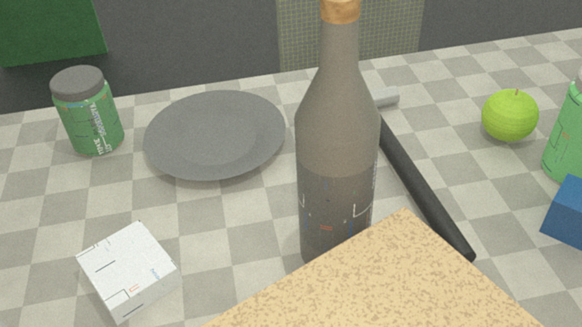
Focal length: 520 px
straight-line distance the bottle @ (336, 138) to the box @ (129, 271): 26.6 cm
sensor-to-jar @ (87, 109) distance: 65.7 cm
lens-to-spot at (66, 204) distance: 64.9 cm
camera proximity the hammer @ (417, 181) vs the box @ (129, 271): the box
